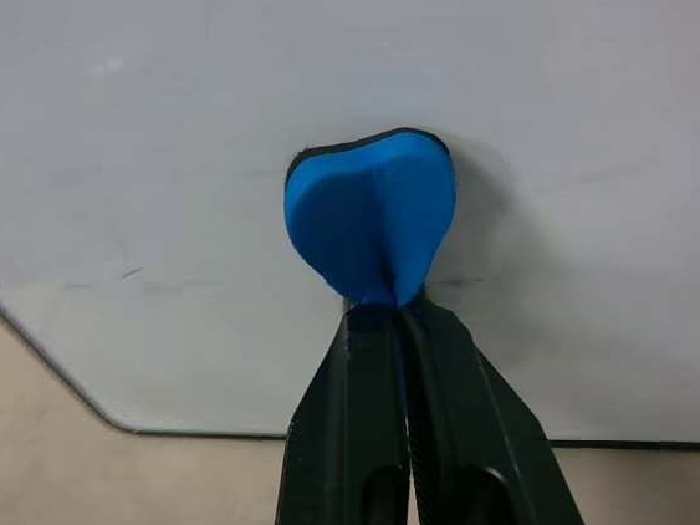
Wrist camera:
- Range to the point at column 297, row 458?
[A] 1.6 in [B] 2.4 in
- [B] 2.4 in
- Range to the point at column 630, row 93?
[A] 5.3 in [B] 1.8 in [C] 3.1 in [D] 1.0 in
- [C] 3.1 in
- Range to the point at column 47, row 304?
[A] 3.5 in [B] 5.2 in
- [B] 5.2 in
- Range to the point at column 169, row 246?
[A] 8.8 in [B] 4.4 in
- [B] 4.4 in
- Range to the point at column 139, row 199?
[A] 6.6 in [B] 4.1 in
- [B] 4.1 in
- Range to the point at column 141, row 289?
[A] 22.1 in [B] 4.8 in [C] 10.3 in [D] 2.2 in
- [B] 4.8 in
